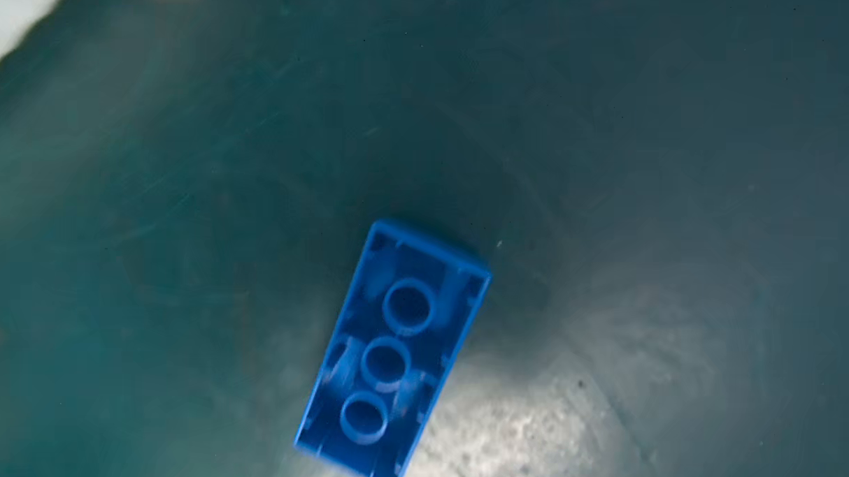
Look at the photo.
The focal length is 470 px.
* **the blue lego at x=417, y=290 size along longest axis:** 6.5 cm.
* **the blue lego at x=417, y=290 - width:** 3.2 cm.
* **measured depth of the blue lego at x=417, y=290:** 12.0 cm.
